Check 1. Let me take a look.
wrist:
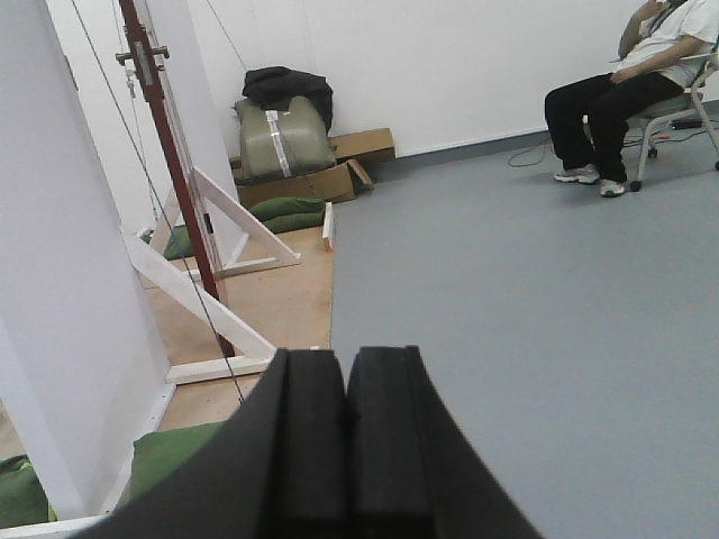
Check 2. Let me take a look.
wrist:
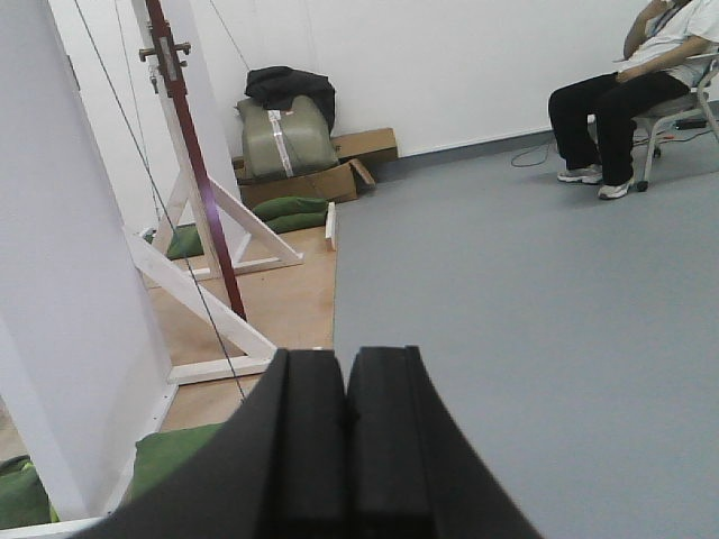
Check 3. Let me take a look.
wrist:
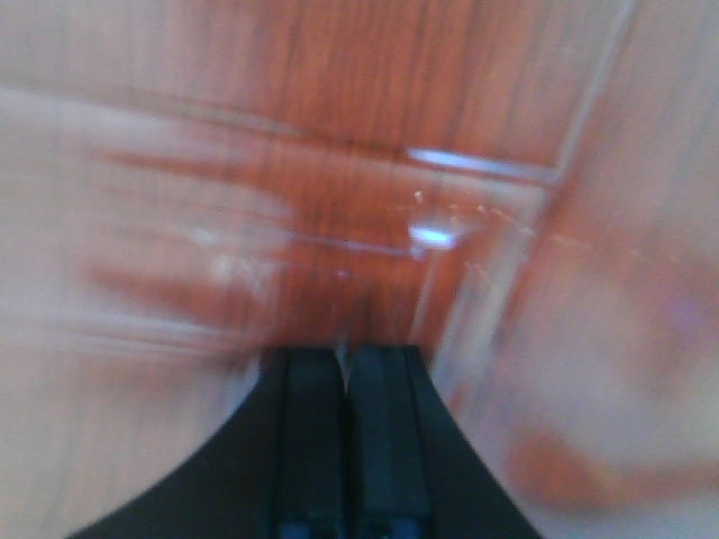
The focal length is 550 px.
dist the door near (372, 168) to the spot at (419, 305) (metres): 0.03
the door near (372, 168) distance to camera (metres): 0.10
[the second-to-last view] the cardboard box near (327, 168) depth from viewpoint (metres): 3.59
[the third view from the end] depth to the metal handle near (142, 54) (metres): 1.47
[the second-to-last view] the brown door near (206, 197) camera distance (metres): 1.78
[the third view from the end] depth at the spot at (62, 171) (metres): 1.46
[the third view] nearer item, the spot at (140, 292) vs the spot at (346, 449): spot at (346, 449)
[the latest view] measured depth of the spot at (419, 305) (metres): 0.12
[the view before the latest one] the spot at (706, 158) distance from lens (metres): 3.13
